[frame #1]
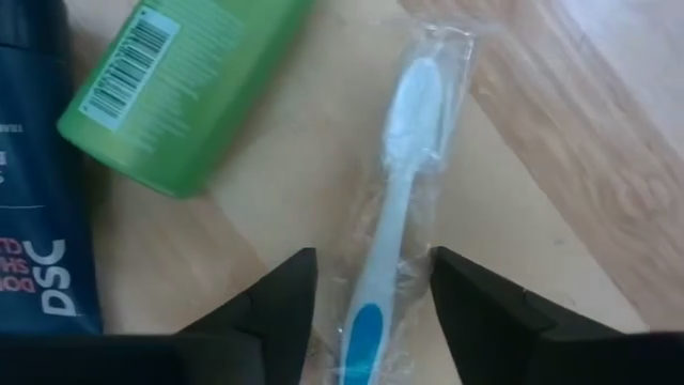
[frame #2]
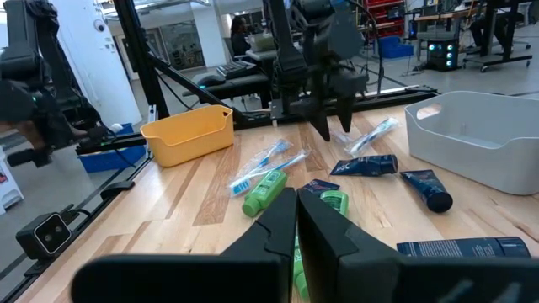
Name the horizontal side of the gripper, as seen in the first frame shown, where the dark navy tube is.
Left

